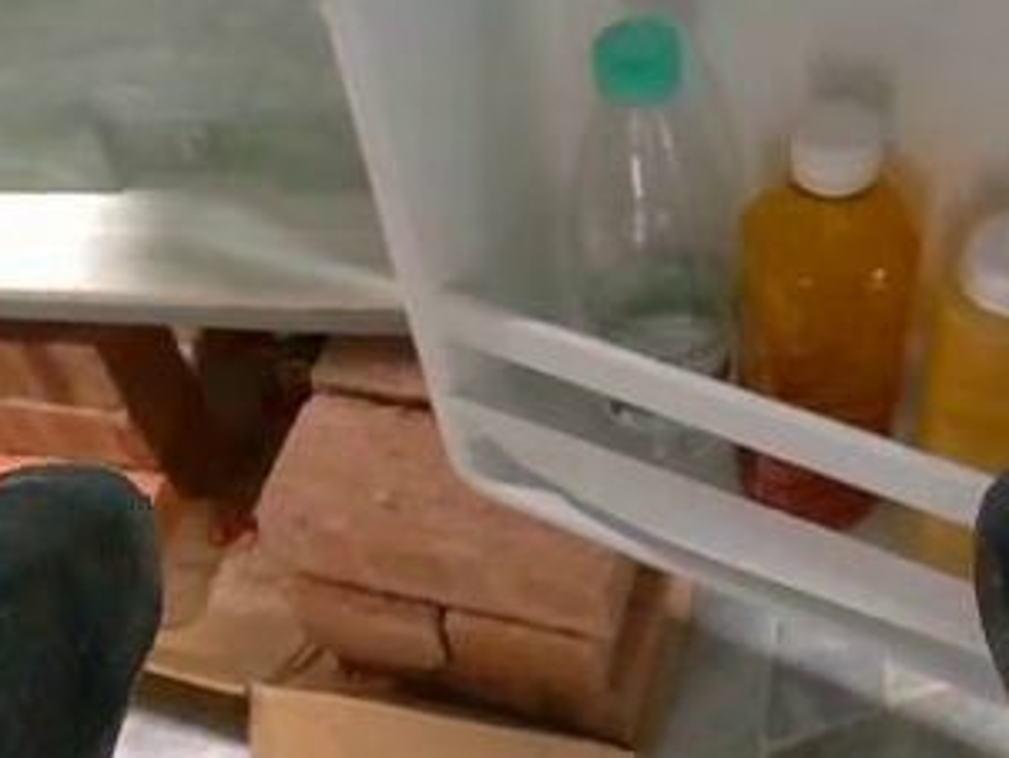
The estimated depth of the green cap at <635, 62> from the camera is 45.3 cm.
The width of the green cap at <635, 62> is 3.0 cm.
